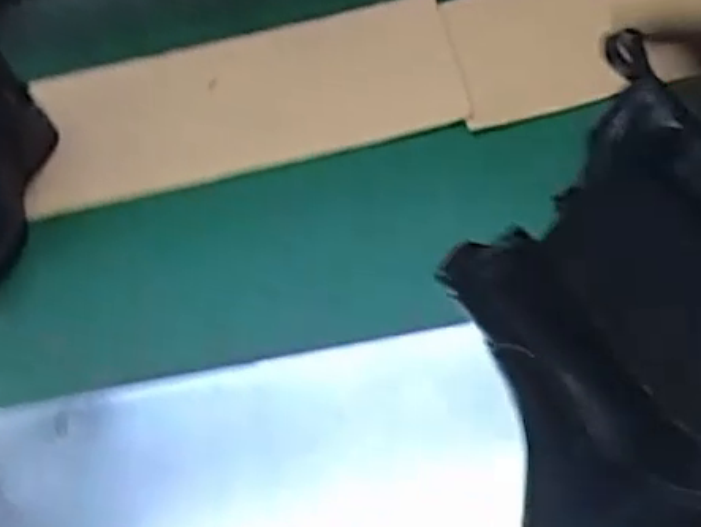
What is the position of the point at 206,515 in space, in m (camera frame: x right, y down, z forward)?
(-0.111, 0.196, 0.748)

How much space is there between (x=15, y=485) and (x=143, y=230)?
0.993 feet

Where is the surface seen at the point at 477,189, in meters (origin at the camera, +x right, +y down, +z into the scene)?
(0.136, -0.080, 1.000)

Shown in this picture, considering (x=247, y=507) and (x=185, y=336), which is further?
(x=185, y=336)

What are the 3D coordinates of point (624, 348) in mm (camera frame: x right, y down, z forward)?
(97, 30, 327)

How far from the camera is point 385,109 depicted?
1.254m

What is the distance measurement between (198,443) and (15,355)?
11.30 inches

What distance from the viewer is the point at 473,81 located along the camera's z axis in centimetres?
123.3

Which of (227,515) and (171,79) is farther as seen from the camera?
(171,79)

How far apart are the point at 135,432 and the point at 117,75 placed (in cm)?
54.6

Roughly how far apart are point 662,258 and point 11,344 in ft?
2.584

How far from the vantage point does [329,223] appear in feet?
3.276

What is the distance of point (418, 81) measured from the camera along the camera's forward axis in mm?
1234

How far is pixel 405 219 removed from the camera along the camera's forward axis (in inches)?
39.47

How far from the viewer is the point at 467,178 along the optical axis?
997mm

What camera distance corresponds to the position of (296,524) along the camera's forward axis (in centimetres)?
73.1

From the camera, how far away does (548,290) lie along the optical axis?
1.078 feet

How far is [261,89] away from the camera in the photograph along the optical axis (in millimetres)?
1214

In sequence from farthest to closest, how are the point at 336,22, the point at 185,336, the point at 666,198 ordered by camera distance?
the point at 336,22
the point at 185,336
the point at 666,198

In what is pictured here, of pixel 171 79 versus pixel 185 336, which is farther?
pixel 171 79

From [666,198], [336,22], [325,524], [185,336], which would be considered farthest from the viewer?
[336,22]

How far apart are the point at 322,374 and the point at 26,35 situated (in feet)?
2.546

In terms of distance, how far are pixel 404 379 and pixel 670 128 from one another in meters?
0.470
